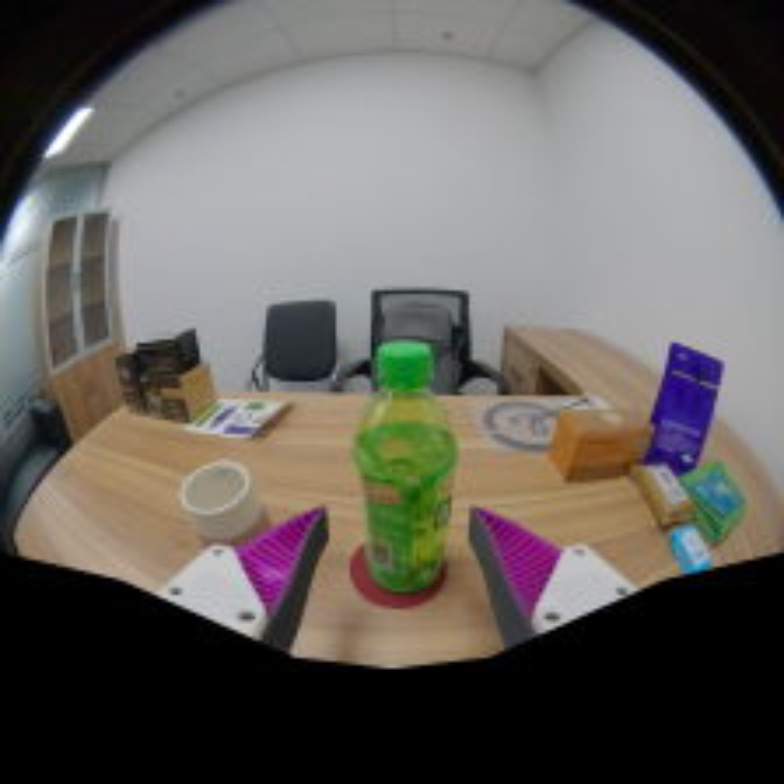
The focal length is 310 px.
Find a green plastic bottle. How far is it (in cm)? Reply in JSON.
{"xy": [404, 467], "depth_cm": 15.1}
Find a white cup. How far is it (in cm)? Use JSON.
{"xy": [222, 495], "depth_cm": 26.9}
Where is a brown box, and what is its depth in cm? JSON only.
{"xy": [596, 442], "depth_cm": 32.0}
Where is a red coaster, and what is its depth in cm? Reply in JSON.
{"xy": [397, 600], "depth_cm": 21.5}
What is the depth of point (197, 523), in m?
0.20
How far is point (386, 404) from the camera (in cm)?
15.6
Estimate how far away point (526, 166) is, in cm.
119.5
